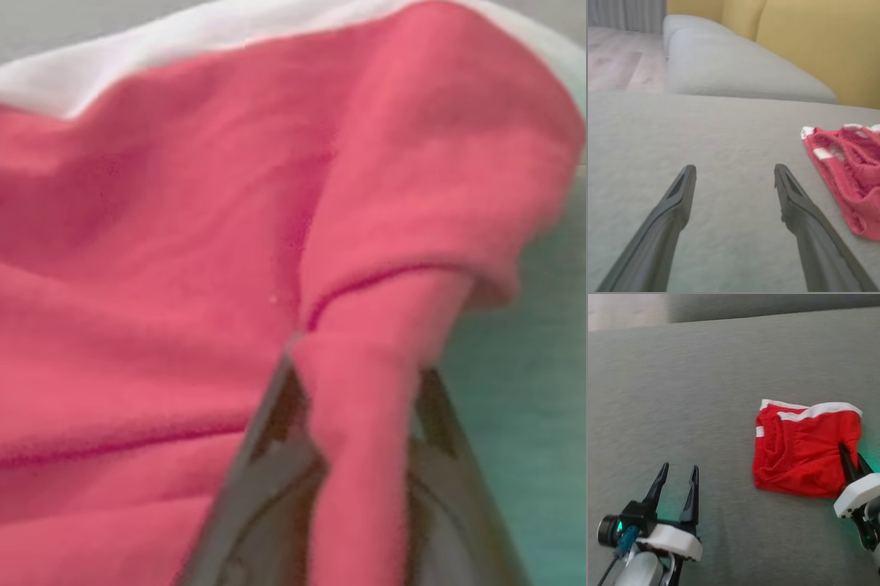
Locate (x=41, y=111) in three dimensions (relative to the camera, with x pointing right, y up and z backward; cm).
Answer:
(-4.0, 2.9, -12.4)

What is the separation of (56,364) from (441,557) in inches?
2.70

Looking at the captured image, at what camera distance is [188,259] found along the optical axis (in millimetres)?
116

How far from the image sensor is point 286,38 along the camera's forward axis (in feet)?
0.373

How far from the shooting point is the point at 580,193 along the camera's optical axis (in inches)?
5.22

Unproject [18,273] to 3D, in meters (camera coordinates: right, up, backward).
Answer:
(-0.041, 0.003, -0.118)

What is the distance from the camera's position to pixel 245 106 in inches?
4.50

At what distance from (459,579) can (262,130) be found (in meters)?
0.072

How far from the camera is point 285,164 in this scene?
11.2cm

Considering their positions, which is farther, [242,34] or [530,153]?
[242,34]

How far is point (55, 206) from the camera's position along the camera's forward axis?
0.121 m

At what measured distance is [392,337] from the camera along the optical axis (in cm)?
8.3

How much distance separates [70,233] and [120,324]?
0.019 meters

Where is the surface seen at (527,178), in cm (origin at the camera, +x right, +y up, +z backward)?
(3.1, 1.5, -9.7)

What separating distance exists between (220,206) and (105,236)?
0.065 ft

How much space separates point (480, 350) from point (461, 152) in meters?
0.035

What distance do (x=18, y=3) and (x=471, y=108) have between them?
238 millimetres

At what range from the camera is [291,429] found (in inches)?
3.22

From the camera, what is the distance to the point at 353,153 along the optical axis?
101mm
